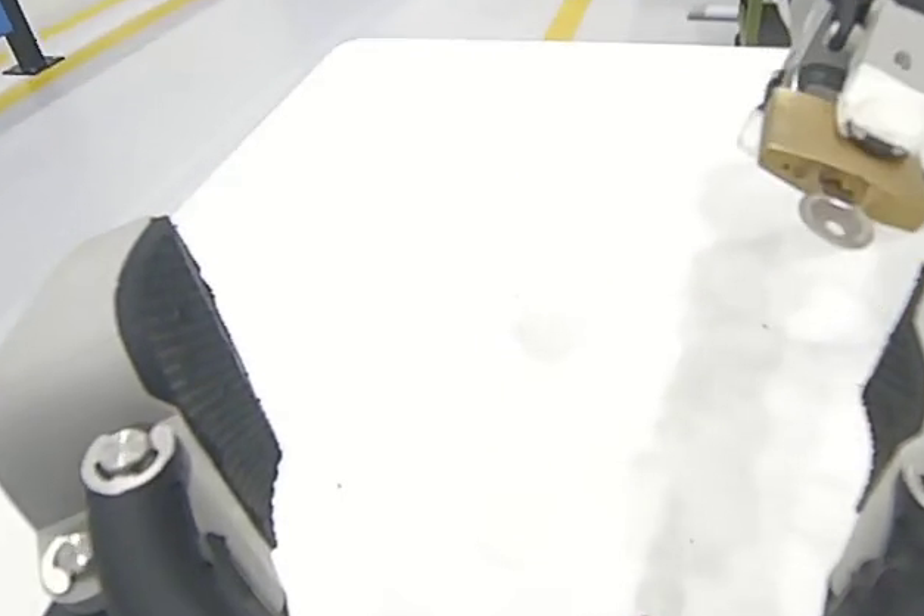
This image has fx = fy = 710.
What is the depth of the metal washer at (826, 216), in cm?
19.5
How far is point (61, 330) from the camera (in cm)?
8.0
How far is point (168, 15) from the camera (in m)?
2.610
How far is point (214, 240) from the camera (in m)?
0.474
